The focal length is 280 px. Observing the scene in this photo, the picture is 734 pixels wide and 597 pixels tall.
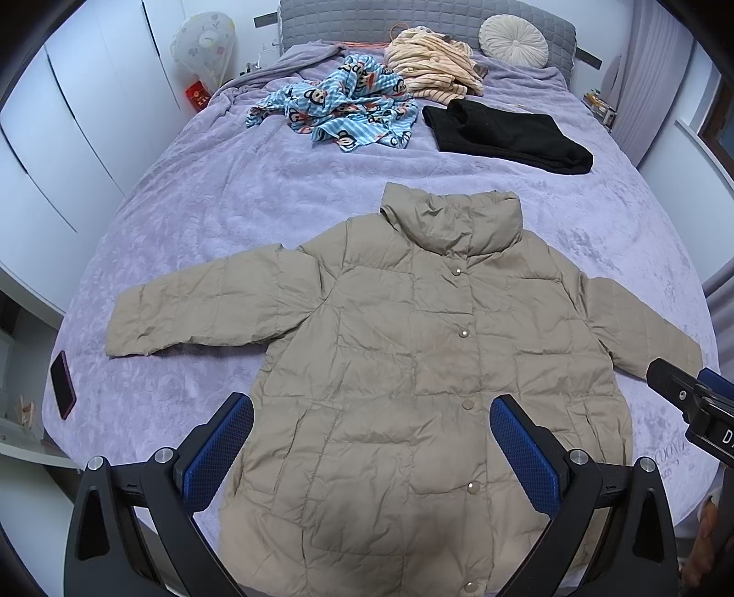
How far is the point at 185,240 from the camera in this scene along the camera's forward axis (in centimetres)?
46.2

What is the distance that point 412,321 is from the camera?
376 mm

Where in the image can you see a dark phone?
(62,383)

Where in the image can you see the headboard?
[426,18]

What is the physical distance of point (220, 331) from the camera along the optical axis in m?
0.35

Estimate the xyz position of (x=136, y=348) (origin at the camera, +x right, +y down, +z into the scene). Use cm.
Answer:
(-39.7, 5.9, 36.2)

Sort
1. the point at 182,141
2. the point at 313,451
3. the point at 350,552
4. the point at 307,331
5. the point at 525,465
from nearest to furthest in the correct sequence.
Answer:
the point at 525,465
the point at 350,552
the point at 313,451
the point at 307,331
the point at 182,141

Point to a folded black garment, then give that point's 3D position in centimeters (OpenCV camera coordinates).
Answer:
(504,133), at (35.1, -46.8, 56.8)

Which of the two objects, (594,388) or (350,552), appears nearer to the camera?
(350,552)

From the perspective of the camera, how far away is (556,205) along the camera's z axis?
494mm

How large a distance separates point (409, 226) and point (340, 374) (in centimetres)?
24.1

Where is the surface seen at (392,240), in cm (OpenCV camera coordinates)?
(3.3, -11.0, 41.5)

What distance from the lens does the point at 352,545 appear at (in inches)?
8.72

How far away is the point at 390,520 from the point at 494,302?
321 mm

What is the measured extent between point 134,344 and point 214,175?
423 millimetres

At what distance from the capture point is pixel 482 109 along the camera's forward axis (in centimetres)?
56.8

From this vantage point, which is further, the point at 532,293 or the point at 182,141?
the point at 182,141

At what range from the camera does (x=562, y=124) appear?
27.42 inches

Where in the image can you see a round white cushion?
(513, 41)

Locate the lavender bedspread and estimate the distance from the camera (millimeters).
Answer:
(229,220), 491 millimeters

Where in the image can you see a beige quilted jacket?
(413, 358)

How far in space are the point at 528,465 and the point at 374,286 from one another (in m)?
0.33

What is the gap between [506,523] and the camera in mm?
223
